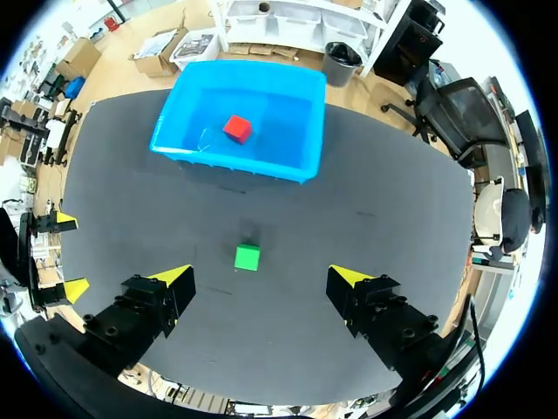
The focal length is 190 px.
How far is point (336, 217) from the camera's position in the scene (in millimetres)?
266

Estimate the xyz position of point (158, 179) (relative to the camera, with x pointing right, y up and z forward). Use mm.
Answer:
(-191, 43, 277)

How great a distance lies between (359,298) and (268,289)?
215 millimetres

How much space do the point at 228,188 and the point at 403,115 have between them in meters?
1.349

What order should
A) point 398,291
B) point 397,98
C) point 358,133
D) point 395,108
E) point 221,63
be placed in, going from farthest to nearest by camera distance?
point 397,98
point 395,108
point 358,133
point 221,63
point 398,291

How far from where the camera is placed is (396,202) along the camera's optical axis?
0.869 feet

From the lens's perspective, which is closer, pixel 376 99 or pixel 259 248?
pixel 259 248

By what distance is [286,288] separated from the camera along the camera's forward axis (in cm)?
26.0

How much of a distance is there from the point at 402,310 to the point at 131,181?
399 millimetres

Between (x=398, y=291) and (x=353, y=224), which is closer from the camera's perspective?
(x=398, y=291)

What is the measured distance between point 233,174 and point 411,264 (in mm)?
360

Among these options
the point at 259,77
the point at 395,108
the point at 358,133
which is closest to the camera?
the point at 259,77

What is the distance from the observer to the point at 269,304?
0.848 ft

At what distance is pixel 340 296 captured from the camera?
0.286 feet

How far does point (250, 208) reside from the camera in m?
0.269

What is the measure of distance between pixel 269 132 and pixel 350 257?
0.234 meters

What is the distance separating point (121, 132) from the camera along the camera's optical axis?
0.937 feet

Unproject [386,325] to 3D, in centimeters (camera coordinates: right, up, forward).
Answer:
(4.4, -4.5, 4.7)

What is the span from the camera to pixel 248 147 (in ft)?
0.902

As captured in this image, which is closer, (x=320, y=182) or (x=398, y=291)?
(x=398, y=291)

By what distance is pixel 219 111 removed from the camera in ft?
0.919

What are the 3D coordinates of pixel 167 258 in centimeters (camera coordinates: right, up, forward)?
(-16.9, -9.2, 26.7)

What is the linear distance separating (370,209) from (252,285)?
0.221 meters
